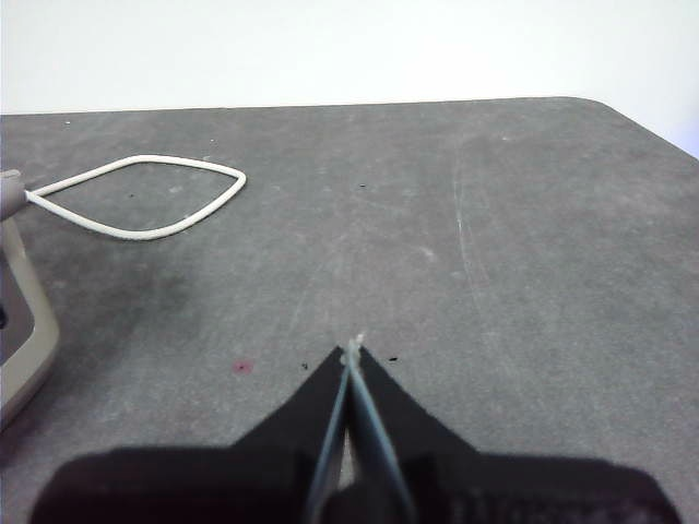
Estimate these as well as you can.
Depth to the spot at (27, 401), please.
10.0 in.
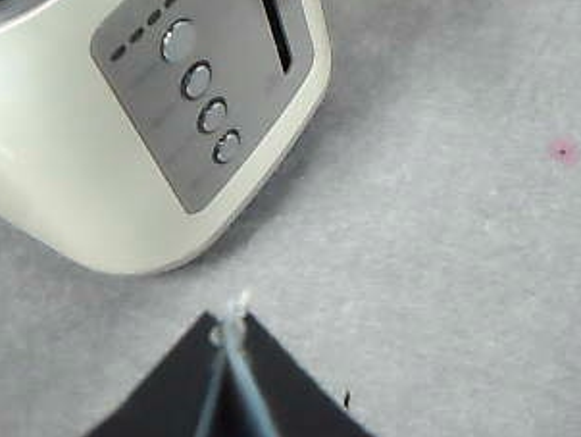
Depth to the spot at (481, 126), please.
14.6 in.
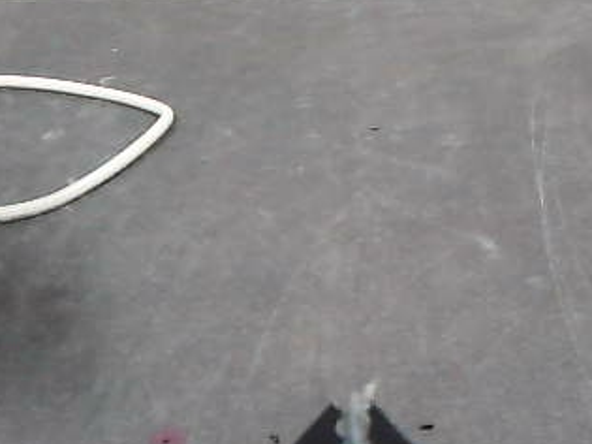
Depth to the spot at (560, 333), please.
12.9 in.
